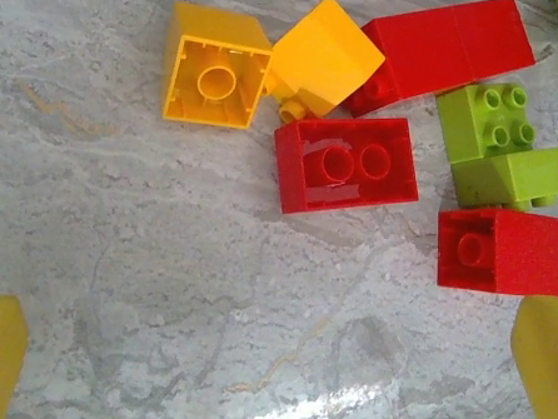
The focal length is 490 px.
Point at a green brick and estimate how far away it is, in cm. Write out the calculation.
Pixel: (484, 120)
Edges: (443, 127), (525, 113)
Size in pixels = √((525 - 443)² + (127 - 113)²) = 83 px
True size ≈ 3.6 cm
Distance = focal length × true size / size in pixels = 490 × 3.6 / 83 = 21.3 cm
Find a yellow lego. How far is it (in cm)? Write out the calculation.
Pixel: (218, 58)
Edges: (205, 123), (225, 11)
Size in pixels = √((225 - 205)² + (123 - 11)²) = 114 px
True size ≈ 4.1 cm
Distance = focal length × true size / size in pixels = 490 × 4.1 / 114 = 17.6 cm
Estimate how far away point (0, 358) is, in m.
0.09
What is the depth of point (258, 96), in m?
0.17
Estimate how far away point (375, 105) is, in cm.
18.9
